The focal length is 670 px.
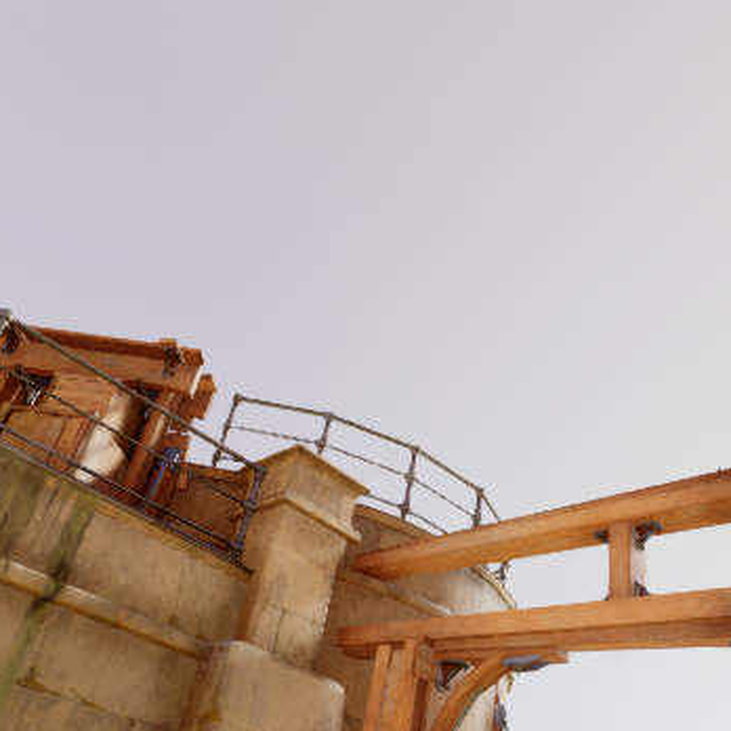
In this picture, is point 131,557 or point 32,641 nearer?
point 32,641

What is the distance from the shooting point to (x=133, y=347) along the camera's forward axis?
256 inches

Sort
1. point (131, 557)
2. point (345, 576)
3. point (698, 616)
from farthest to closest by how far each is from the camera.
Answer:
point (345, 576) > point (131, 557) > point (698, 616)

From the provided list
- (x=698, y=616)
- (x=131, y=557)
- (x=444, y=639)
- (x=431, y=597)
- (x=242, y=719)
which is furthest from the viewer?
(x=431, y=597)

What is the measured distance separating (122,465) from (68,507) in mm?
1564

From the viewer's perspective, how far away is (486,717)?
631cm

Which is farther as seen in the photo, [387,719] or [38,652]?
[387,719]

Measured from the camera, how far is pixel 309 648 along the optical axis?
4.91 m

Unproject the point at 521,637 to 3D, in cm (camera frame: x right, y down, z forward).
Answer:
(105, 185, 435)

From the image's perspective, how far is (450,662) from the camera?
182 inches

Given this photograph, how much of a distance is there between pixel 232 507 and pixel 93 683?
2.30 m

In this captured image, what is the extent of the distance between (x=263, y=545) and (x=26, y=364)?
3177mm

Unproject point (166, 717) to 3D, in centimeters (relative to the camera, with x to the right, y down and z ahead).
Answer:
(-133, 237, 413)

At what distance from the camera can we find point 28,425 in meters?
5.30

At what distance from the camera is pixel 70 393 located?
19.1ft

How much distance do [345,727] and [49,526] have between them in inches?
114

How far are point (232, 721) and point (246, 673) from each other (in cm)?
33

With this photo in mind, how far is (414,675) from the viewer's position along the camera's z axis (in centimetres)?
454

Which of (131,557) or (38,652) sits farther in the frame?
(131,557)

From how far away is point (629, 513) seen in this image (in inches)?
169

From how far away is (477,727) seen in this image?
6.09 metres

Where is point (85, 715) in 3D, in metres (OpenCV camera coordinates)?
(-1.74, 2.17, 3.79)

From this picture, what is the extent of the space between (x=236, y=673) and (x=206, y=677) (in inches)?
8.8
